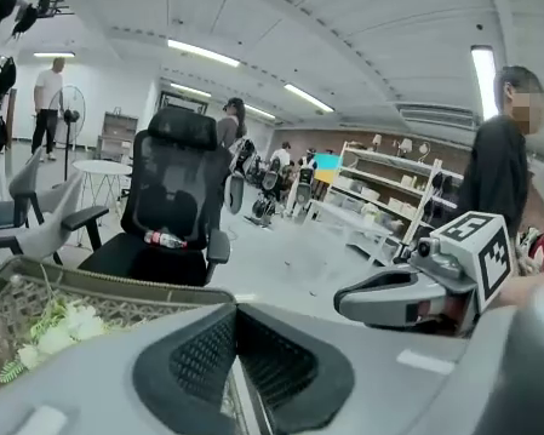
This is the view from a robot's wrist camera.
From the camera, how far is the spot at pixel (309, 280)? 1.98 m
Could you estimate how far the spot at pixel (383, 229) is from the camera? 1.90 m
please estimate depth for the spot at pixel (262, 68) 3.23 m
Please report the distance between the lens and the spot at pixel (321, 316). 1.49 m
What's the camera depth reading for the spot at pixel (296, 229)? 3.49 m
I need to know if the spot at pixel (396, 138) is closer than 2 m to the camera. No
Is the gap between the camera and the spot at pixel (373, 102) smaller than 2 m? No
